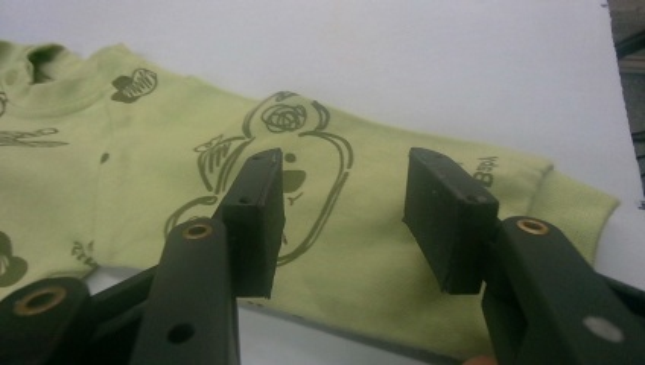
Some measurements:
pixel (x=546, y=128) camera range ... 13.9 cm.
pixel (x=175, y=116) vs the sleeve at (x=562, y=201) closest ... The sleeve at (x=562, y=201).
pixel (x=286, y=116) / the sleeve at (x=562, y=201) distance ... 11.7 cm.
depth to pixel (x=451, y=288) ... 8.1 cm.
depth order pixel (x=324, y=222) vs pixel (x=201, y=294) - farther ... Pixel (x=324, y=222).
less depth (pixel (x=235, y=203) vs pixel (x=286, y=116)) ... Pixel (x=235, y=203).
